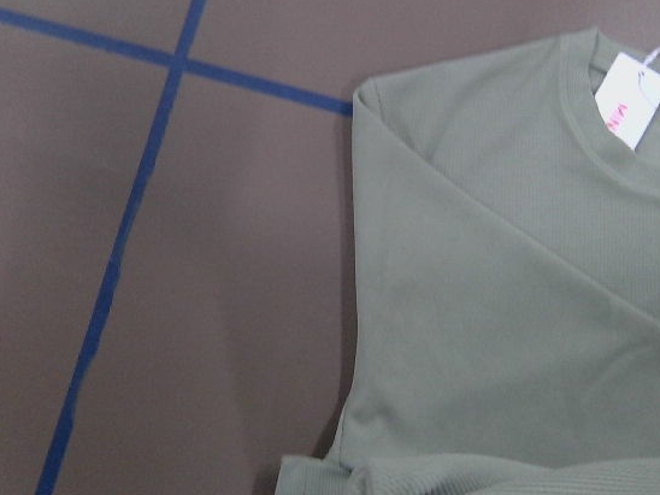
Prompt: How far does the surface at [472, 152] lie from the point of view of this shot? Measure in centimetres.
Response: around 37.7 centimetres

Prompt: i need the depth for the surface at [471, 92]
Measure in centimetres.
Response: around 38.4 centimetres

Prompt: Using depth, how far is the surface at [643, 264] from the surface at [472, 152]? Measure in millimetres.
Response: around 134 millimetres

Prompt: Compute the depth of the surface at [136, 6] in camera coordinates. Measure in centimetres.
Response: around 38.1 centimetres

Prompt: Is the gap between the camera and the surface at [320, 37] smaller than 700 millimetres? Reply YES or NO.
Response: YES

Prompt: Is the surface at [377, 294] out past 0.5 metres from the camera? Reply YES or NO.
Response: NO

